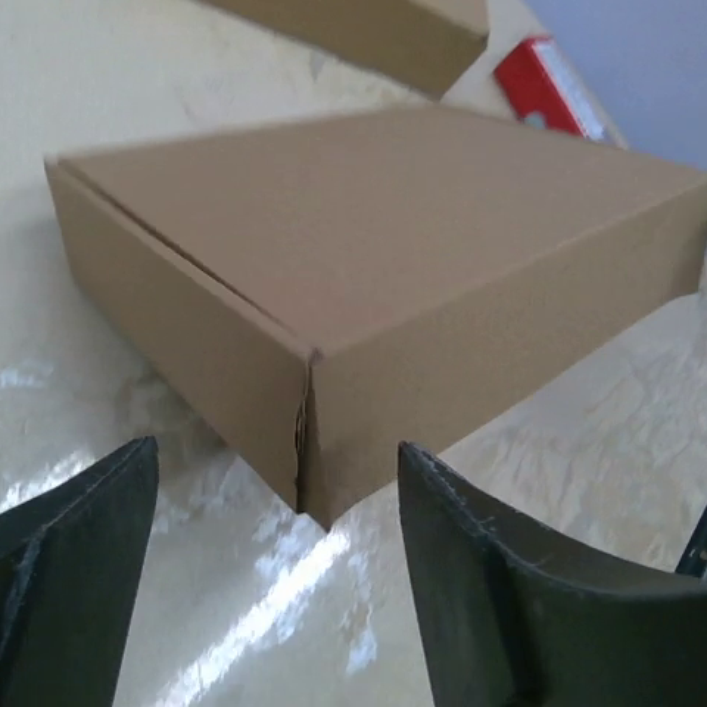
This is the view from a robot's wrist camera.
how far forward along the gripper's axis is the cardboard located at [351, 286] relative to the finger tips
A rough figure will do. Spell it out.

Five centimetres

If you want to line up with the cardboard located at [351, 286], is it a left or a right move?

Right

